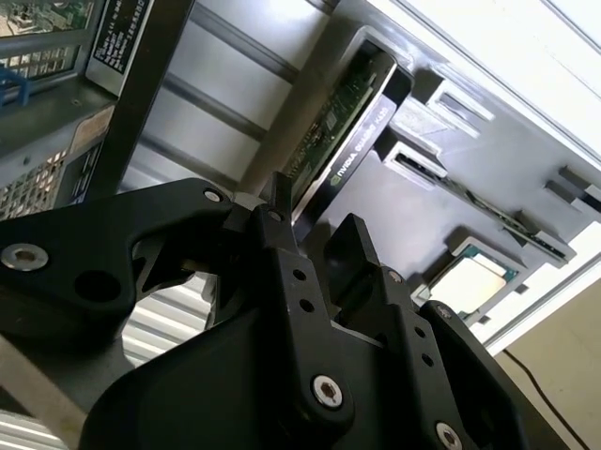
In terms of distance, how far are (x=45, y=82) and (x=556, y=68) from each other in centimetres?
25.6

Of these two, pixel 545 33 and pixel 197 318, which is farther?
pixel 197 318

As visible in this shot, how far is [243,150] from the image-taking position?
0.229m

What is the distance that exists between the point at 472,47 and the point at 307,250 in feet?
0.506

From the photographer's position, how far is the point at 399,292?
0.370 ft

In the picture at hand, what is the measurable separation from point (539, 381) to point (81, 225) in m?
2.101

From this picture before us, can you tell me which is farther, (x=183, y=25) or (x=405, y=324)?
(x=183, y=25)

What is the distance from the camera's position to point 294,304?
0.077m

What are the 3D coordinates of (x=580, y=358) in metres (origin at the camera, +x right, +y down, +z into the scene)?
(1.230, 0.589, 1.608)

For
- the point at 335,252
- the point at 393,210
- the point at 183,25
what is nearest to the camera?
the point at 335,252

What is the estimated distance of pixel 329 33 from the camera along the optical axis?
0.631 feet

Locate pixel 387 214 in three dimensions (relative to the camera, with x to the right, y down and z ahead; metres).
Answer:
(0.058, -0.007, 0.244)

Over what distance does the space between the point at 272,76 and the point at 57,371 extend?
18.3 centimetres

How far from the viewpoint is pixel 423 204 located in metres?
0.241

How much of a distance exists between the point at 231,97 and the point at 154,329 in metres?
0.208

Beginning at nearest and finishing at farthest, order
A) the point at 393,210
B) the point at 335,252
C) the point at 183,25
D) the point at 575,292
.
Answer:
the point at 335,252 → the point at 183,25 → the point at 393,210 → the point at 575,292

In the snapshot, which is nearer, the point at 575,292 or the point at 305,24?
the point at 305,24

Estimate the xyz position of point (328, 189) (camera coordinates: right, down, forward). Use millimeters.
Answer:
(12, -14, 154)

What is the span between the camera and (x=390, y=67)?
0.446 feet

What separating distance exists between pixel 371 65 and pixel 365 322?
10.1 cm

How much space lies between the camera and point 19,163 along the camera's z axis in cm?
12.9

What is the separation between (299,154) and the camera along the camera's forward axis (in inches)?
7.30

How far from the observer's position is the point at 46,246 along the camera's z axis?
0.065m
